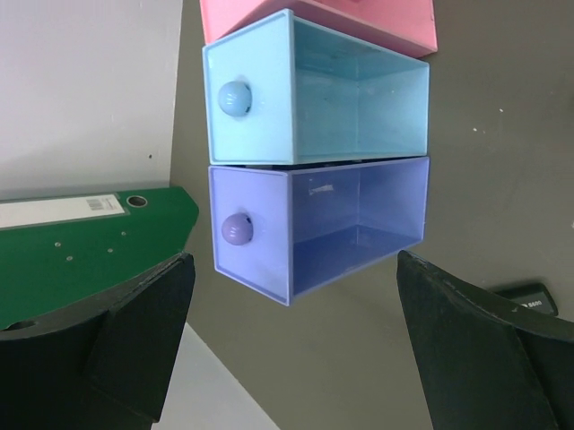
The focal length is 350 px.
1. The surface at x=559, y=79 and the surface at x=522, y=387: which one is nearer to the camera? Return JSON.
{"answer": "surface at x=522, y=387"}
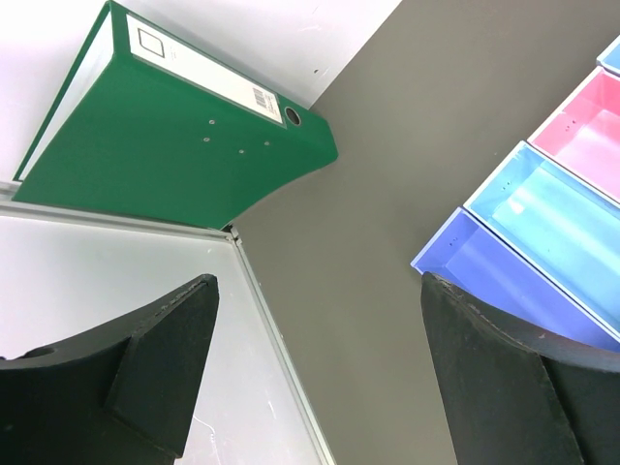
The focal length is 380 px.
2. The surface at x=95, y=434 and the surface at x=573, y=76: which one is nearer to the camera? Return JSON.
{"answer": "surface at x=95, y=434"}
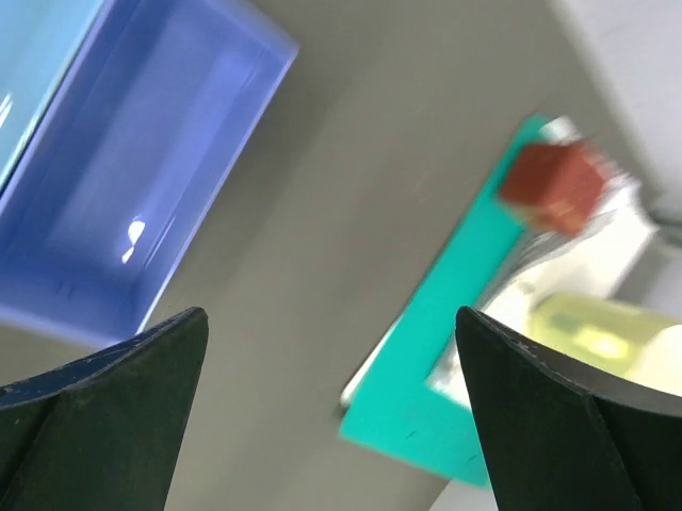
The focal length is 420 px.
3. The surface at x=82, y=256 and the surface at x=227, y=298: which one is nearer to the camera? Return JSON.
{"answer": "surface at x=82, y=256"}
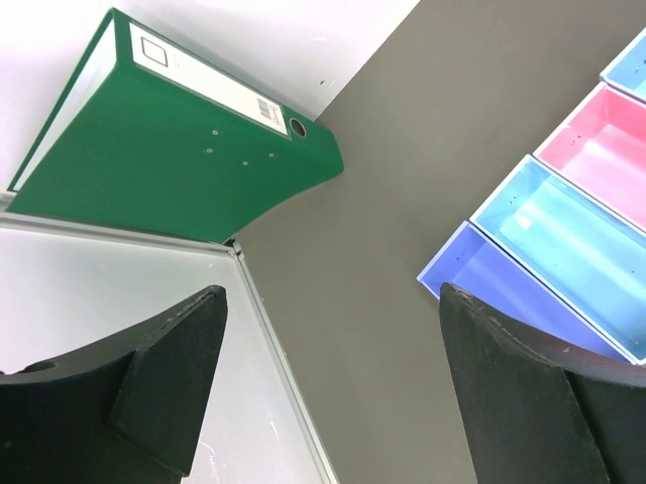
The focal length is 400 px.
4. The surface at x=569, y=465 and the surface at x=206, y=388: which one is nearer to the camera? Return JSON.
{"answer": "surface at x=569, y=465"}
